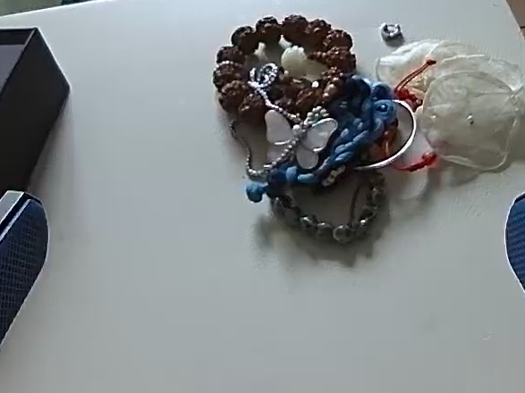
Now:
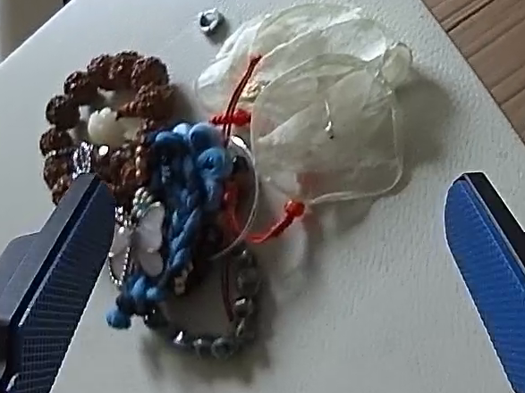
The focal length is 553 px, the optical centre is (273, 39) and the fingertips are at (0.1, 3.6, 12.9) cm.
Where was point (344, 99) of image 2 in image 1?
[484, 106]
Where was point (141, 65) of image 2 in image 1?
[337, 33]
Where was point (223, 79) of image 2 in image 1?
[399, 66]
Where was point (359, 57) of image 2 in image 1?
[506, 84]
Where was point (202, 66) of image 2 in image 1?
[380, 54]
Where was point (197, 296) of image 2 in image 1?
[327, 194]
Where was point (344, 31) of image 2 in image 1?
[500, 66]
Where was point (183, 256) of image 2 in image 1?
[345, 158]
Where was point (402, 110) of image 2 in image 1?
[518, 124]
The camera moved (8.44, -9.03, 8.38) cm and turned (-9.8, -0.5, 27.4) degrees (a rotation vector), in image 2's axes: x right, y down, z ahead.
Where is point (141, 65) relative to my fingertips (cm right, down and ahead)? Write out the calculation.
Match in image 1: (337, 33)
Lens distortion: small
With the camera's turn undone = (337, 33) rotated by (9.8, 0.5, -27.4) degrees = (310, -90)
Parallax in x = 310 - 141 = 169 px
Pixels from centre = 310 - 273 = 37 px
Depth = (focal length * move right - pixels from centre * move ahead) / parallax = (553 * 8.44 - 37 * 8.38) / 169 = (4667.32 - 310.06) / 169 = 4357.26 / 169 = 25.8 cm
Right of the camera: about -6.3 cm
Down from the camera: about 1.3 cm
Offset = (right, down, depth) - fingertips = (-6.3, 1.3, 25.8) - (0.1, 3.6, 12.9) = (-6.4, -2.3, 12.9) cm
Is that point where the fingertips would close? no
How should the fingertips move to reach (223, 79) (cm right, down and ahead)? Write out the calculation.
Match in image 1: (399, 66)
Lens distortion: small
With the camera's turn undone = (399, 66) rotated by (9.8, 0.5, -27.4) degrees = (382, -89)
Parallax in y = -89 - 79 = -168 px
Pixels from centre = -89 - 39 = -128 px
Depth = (focal length * move down - pixels from centre * move ahead) / parallax = (553 * (-9.03) - (-128) * 8.38) / (-168) = (-4993.59 - (-1072.64)) / (-168) = -3920.95 / (-168) = 23.3 cm
Right of the camera = (x - centre x) * depth / focal length = (223 - 273) * 23.3 / 553 = -2.1 cm
Down from the camera = (y - centre y) * depth / focal length = (79 - 39) * 23.3 / 553 = 1.7 cm
Offset = (right, down, depth) - fingertips = (-2.1, 1.7, 23.3) - (0.1, 3.6, 12.9) = (-2.2, -1.9, 10.4) cm
Is that point where the fingertips would close? no
